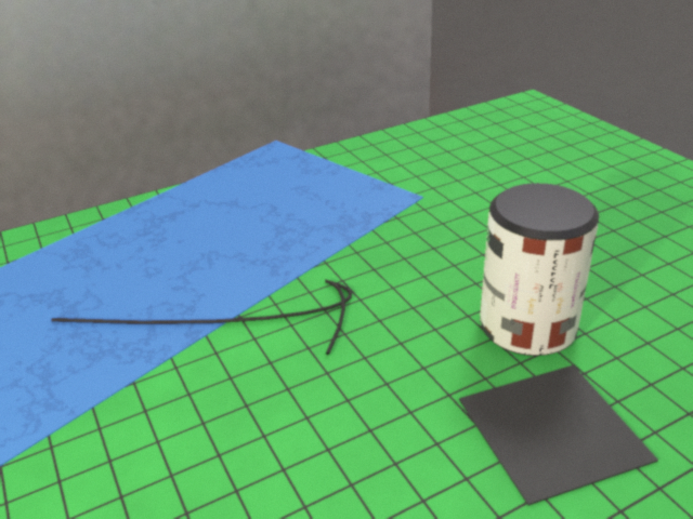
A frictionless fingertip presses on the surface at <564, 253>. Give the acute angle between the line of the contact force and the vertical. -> 90°
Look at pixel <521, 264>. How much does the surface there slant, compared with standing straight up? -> 0°
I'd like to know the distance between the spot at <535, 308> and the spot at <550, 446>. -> 0.095 m
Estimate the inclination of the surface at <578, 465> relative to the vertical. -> 90°
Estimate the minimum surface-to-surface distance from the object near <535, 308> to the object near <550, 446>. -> 0.014 m
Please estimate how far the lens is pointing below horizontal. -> 35°
